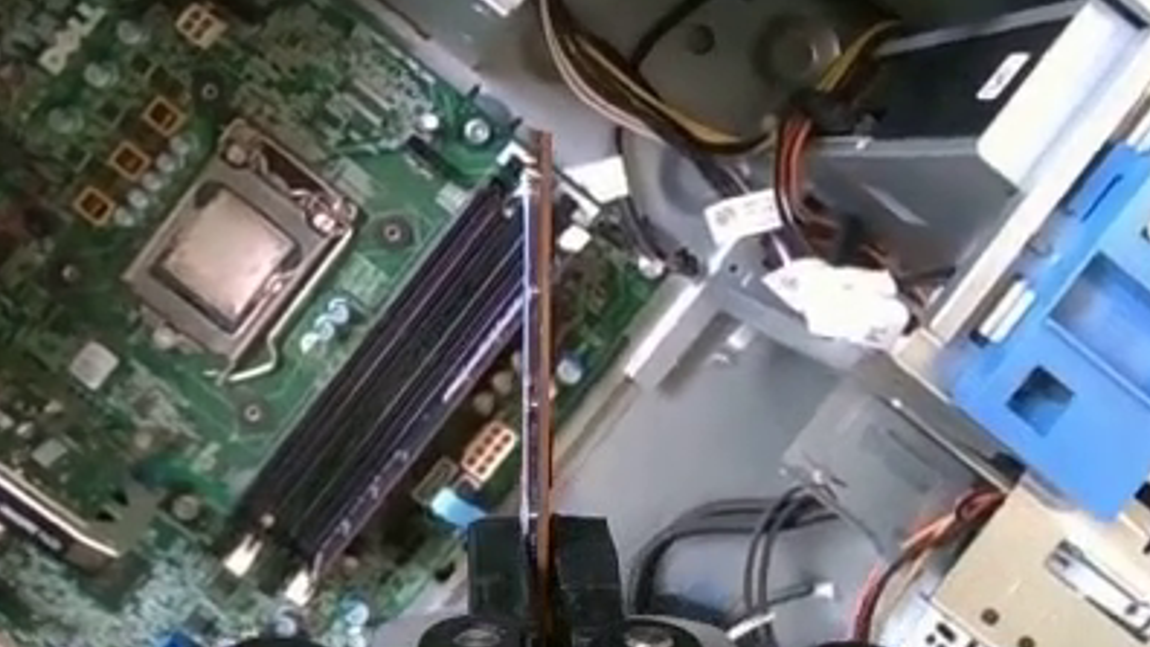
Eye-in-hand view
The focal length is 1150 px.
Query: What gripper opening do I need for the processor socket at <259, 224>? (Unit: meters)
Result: 0.049 m.
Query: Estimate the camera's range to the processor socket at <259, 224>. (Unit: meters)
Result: 0.371 m.
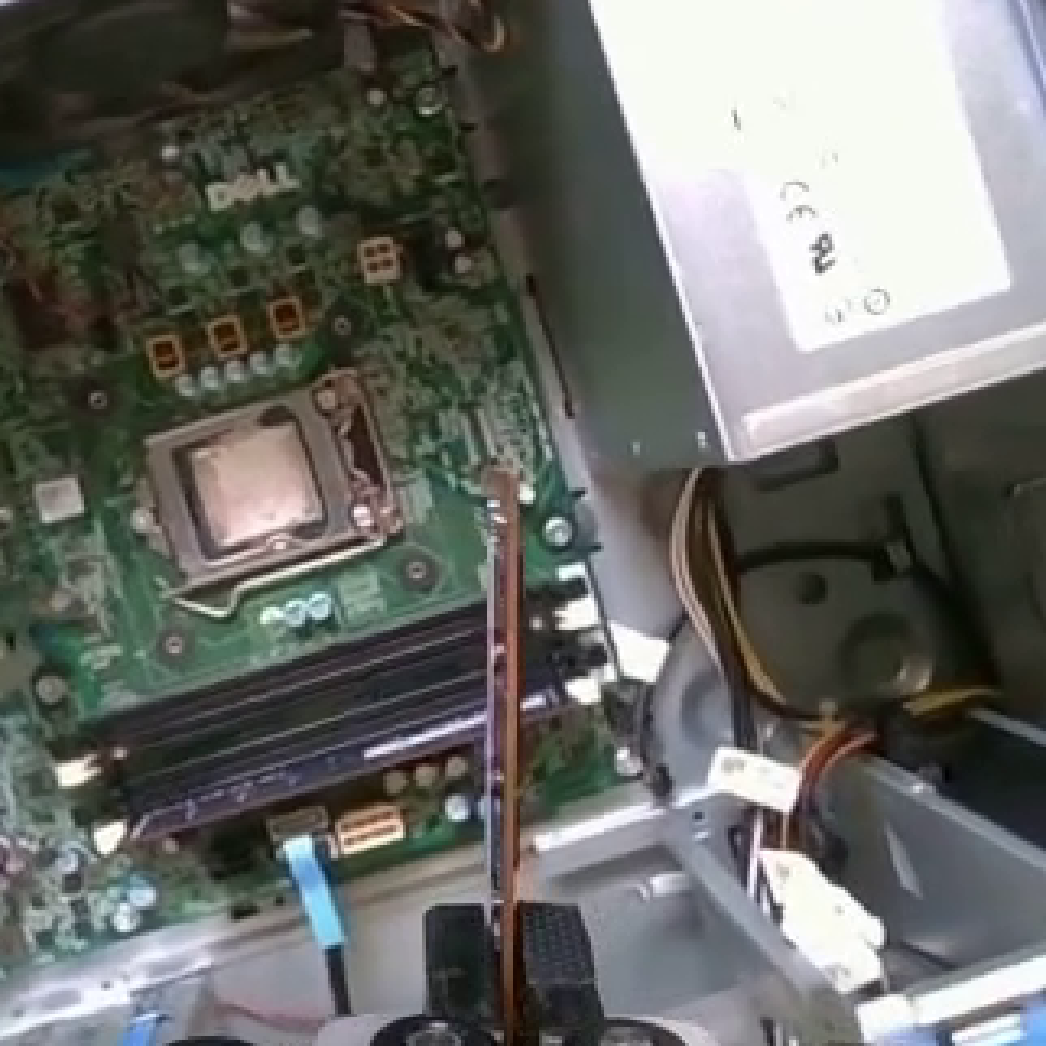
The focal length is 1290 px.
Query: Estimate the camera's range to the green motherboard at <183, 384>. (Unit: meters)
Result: 0.369 m.
